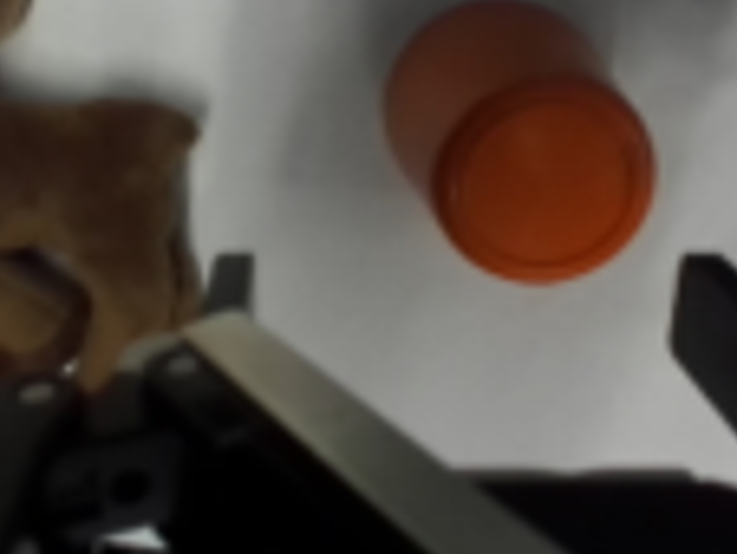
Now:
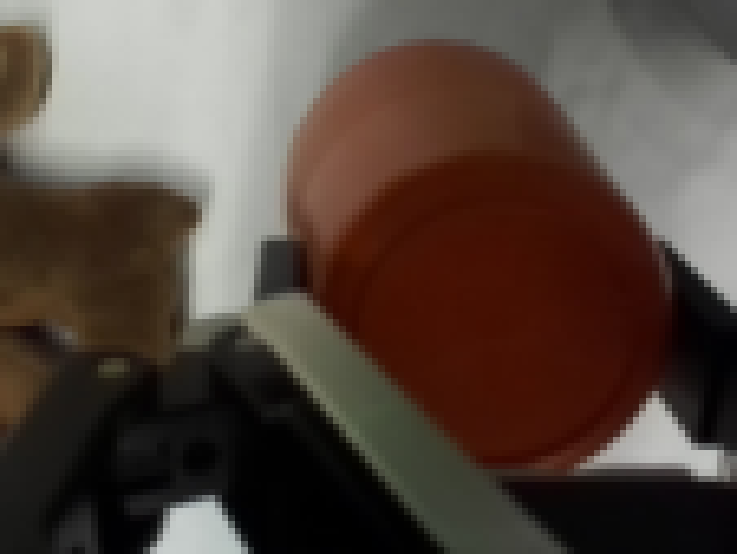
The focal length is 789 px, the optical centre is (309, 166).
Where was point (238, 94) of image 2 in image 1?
[235, 2]
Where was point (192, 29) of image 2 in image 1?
out of view
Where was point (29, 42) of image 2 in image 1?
out of view
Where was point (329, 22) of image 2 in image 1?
out of view
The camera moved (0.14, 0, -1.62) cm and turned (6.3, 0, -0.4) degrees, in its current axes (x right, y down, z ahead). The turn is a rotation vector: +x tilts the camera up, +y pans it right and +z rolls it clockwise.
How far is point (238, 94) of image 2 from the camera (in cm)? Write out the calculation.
In image 1: (235, 2)
Lens distortion: small
With the camera's turn undone = (235, 2) rotated by (-6.3, 0, 0.4) degrees = (237, 90)
Disparity in y = 90 - 94 = -4 px, too small to triangulate
Depth by eye ≈ 29.3 cm
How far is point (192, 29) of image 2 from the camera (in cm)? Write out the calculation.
In image 1: out of view, so can't triangulate
Depth by eye ≈ 29.0 cm
